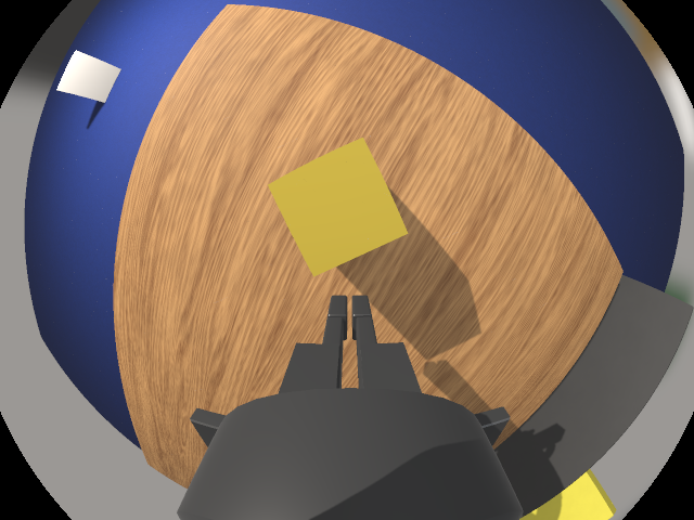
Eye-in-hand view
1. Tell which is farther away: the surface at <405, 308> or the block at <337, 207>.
The surface at <405, 308>, by depth.
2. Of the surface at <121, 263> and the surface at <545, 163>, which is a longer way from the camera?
That's the surface at <121, 263>.
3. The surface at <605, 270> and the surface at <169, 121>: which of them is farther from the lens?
My answer is the surface at <605, 270>.
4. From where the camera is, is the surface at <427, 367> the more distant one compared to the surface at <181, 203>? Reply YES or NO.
YES
